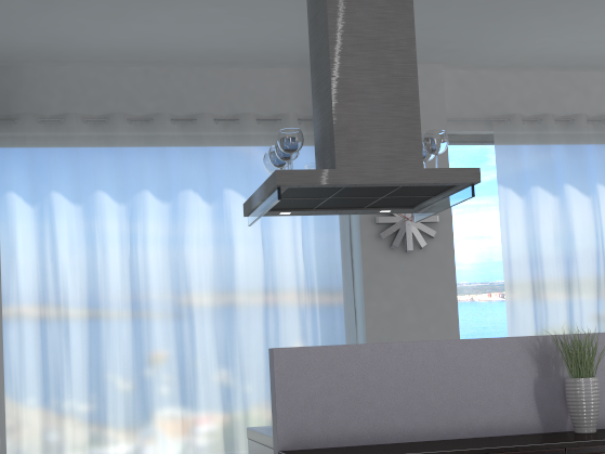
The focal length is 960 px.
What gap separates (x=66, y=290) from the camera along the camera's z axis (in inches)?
271

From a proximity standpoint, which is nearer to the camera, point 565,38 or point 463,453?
point 463,453

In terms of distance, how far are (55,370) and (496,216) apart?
3705 millimetres

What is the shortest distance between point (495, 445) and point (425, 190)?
138 cm

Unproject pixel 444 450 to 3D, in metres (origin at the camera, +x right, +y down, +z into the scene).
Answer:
(0.57, 0.89, 3.81)

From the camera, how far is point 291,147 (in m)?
4.50

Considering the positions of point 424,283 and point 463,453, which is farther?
point 424,283

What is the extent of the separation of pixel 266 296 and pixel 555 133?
2.74 meters

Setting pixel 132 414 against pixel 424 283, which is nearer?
pixel 132 414

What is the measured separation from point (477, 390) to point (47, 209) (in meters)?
3.81

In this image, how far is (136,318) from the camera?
6.94 m

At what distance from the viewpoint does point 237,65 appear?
24.3 ft

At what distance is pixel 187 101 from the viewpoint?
24.1ft

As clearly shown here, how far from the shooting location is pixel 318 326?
7.29 m

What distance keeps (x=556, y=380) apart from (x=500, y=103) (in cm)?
390

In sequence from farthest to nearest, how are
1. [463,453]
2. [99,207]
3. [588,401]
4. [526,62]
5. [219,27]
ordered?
[526,62], [99,207], [219,27], [588,401], [463,453]

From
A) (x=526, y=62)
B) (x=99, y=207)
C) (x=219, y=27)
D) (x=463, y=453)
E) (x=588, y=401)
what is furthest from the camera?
(x=526, y=62)

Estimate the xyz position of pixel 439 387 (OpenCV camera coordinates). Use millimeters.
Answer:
(619, 721, 4302)

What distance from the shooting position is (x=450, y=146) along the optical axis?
791cm

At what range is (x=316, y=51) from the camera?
4.72 metres

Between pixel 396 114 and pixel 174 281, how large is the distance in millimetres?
3010

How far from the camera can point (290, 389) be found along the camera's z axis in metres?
4.15

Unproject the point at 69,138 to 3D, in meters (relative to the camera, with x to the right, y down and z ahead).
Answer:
(-1.69, -0.64, 7.00)
